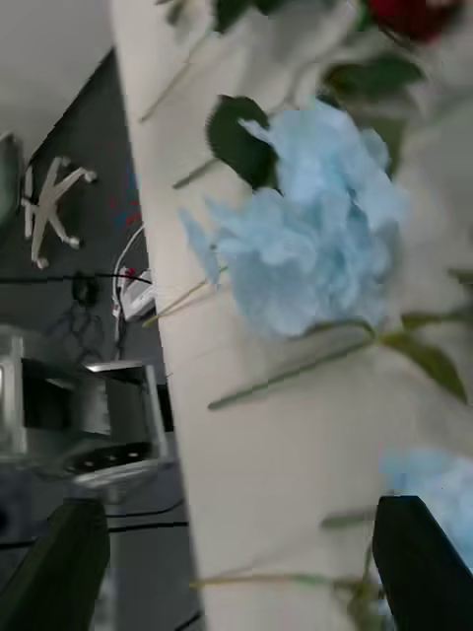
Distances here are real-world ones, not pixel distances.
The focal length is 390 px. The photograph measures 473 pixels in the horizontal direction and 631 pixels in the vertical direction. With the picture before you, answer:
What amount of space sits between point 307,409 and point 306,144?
7.38 inches

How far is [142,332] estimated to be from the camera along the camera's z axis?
64.37 inches

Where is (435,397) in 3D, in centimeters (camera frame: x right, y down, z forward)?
(12.8, 5.1, 24.1)

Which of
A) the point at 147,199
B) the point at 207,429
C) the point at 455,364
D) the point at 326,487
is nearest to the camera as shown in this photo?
the point at 455,364

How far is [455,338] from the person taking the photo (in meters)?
0.24

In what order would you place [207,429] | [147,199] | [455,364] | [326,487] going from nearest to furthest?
[455,364] → [326,487] → [207,429] → [147,199]

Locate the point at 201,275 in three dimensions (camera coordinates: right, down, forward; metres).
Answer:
(-0.031, -0.042, 0.398)

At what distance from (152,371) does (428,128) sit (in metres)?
0.55

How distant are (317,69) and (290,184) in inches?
7.18

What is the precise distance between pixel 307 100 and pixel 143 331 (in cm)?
138.2

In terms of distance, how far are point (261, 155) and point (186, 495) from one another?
30.5 centimetres

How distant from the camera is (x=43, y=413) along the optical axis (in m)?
0.52

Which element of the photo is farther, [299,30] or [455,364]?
[299,30]

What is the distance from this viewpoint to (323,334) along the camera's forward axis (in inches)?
11.76

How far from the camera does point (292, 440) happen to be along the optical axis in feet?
0.99

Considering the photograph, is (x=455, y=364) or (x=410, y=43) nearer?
(x=455, y=364)

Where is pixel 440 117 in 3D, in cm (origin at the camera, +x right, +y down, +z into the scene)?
(14.5, -13.8, 26.6)

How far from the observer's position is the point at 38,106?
2521 millimetres

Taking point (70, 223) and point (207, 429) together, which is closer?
point (207, 429)

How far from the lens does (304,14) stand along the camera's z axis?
1.192 ft

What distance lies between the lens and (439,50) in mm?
273

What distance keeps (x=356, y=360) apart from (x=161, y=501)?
4.392 feet

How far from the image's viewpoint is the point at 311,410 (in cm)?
29.4
